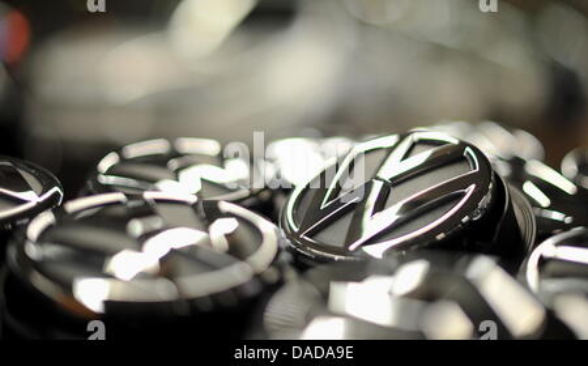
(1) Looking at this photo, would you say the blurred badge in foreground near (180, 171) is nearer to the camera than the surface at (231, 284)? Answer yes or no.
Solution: no
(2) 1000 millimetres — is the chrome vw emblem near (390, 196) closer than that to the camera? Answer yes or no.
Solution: yes
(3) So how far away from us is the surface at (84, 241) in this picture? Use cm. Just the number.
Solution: 47.9
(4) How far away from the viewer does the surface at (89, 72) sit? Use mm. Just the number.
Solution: 749
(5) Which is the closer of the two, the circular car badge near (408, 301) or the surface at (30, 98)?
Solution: circular car badge near (408, 301)
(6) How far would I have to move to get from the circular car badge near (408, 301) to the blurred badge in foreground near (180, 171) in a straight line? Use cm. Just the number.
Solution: 17.3
